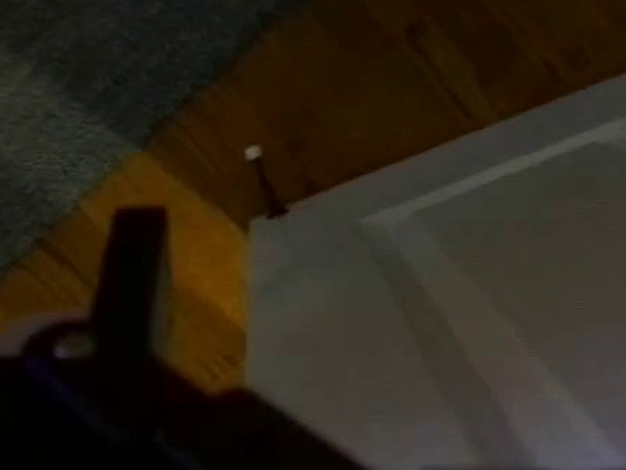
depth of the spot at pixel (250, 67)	43.7 inches.
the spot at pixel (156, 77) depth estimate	43.5 inches.
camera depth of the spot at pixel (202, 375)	46.6 inches.
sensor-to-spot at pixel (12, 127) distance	43.6 inches.
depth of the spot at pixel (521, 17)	44.1 inches.
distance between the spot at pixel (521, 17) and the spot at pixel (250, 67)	11.7 inches.
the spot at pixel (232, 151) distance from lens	44.5 inches.
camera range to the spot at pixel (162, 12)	43.0 inches.
